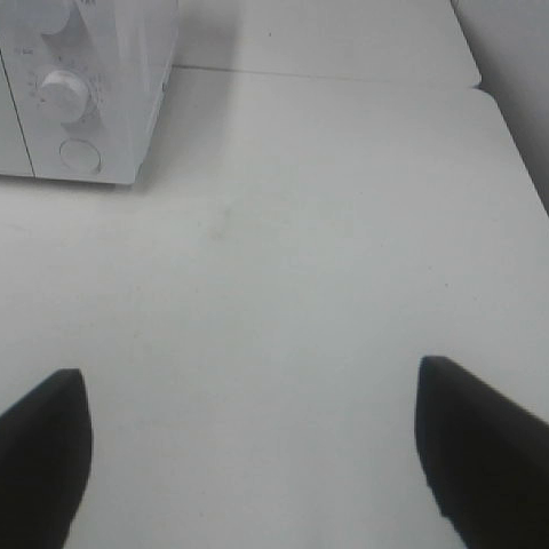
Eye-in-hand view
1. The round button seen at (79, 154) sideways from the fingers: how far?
134mm to the left
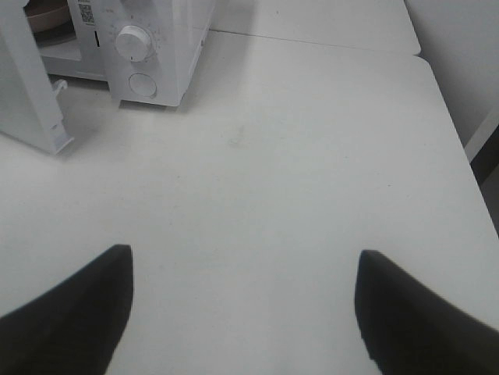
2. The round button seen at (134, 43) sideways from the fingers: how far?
122mm to the left
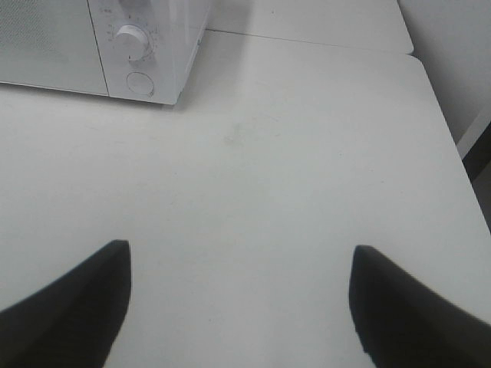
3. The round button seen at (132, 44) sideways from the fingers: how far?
122mm to the left
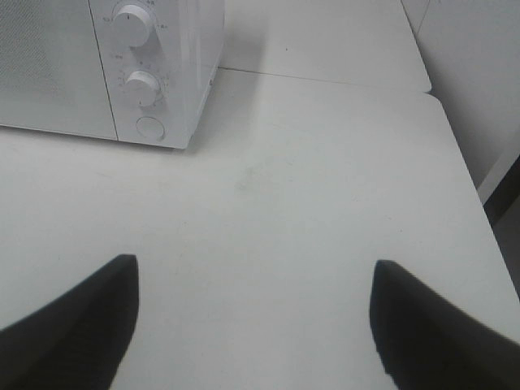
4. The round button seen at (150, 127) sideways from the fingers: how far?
130mm to the left
